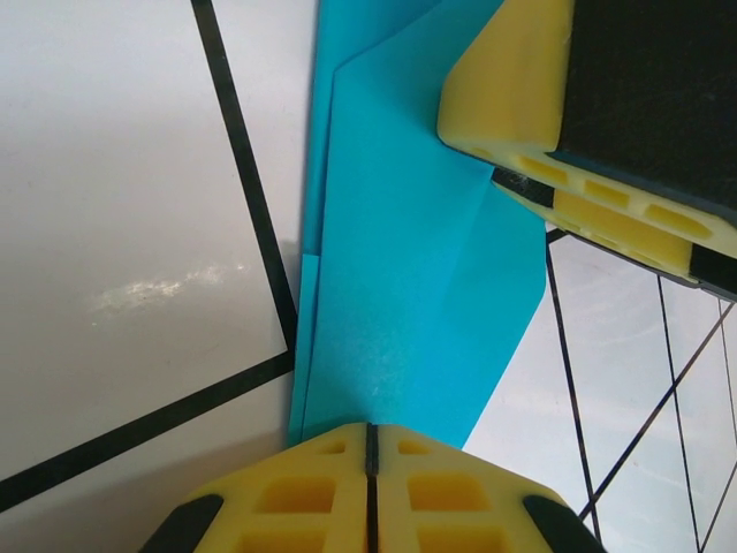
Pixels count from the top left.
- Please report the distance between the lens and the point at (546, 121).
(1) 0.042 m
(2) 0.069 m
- 2
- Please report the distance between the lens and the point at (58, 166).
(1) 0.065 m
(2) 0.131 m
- 1
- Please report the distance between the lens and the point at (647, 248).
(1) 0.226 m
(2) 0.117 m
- 2
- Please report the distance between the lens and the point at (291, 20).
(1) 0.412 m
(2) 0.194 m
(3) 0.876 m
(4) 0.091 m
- 4
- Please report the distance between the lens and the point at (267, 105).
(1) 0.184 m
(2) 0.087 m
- 2
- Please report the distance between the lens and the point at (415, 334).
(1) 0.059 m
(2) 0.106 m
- 2
